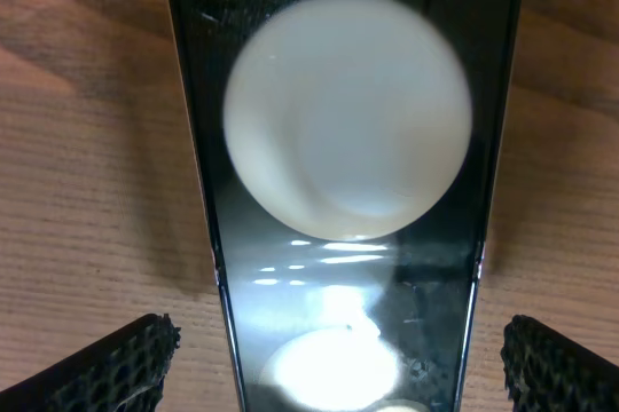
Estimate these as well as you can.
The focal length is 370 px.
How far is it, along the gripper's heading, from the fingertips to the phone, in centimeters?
1.4
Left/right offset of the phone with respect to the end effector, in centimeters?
right 0.4
